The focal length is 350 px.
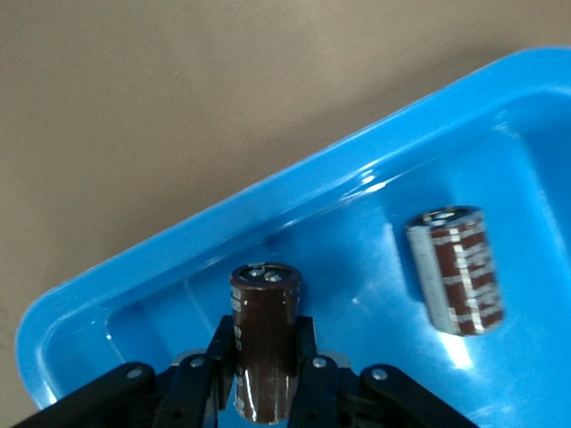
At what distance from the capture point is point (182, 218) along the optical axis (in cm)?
16.5

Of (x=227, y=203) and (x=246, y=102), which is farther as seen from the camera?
(x=246, y=102)

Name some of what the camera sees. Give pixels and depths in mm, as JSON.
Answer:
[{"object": "upright dark brown capacitor", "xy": [267, 290], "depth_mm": 130}]

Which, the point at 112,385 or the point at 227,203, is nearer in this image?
the point at 112,385

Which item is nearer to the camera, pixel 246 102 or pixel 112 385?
pixel 112 385

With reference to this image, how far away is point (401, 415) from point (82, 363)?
144mm

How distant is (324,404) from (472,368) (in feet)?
0.38

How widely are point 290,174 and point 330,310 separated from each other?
0.07 m

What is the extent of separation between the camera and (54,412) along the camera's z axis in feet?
0.30

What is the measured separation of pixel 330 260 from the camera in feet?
0.53

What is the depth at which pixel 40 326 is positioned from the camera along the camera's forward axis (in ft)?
0.47

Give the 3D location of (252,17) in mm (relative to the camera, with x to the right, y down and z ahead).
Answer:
(-15, -86, 147)

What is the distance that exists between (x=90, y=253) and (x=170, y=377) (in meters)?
0.09

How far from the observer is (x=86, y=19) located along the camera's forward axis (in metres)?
0.15

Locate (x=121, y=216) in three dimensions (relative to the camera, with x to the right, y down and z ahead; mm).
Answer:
(-81, -1, 168)

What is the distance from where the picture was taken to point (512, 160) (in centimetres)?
14.7

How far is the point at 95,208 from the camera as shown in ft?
0.55

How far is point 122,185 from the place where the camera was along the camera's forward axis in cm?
16.5
